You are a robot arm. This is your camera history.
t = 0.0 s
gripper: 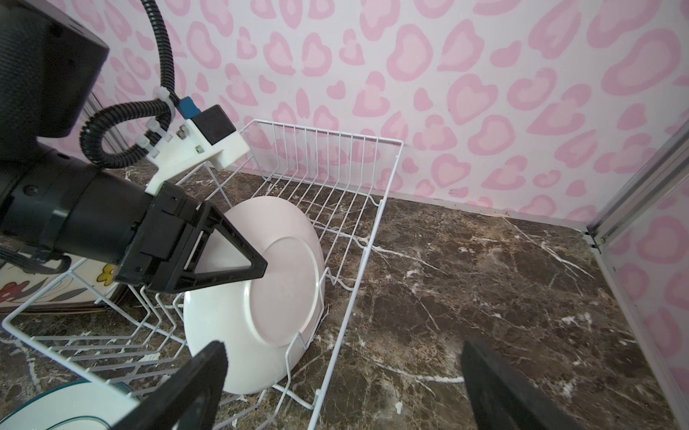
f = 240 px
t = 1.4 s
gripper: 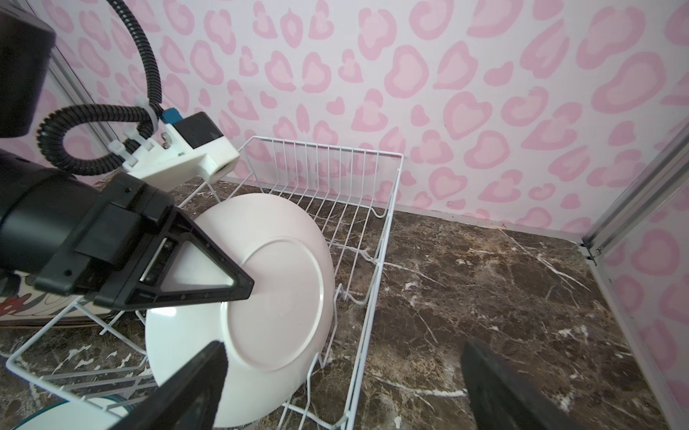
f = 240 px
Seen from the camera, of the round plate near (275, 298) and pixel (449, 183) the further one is pixel (449, 183).
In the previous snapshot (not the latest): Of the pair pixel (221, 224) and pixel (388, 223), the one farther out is pixel (388, 223).
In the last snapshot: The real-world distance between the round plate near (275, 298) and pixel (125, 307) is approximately 4.3 inches.
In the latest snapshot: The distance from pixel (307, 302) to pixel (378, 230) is 10.5 inches.
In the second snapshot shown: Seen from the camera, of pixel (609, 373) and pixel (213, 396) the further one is pixel (609, 373).
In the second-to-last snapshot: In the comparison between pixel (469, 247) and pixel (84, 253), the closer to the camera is pixel (84, 253).
